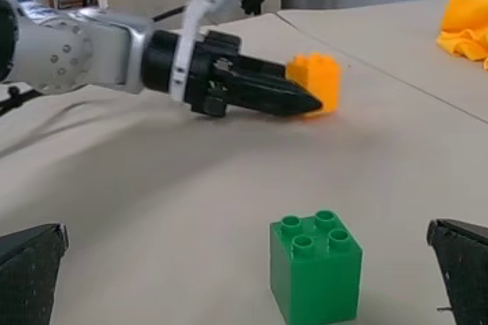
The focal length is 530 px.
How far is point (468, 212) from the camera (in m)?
0.305
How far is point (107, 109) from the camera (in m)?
0.483
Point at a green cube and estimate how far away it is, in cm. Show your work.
Location: (316, 258)
Endpoints: (308, 218), (325, 323)
Size in pixels = √((325 - 308)² + (323 - 218)²) = 106 px
True size ≈ 4.7 cm
Distance from the camera = focal length · true size / size in pixels = 530 · 4.7 / 106 = 23.5 cm
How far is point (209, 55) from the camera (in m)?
0.413
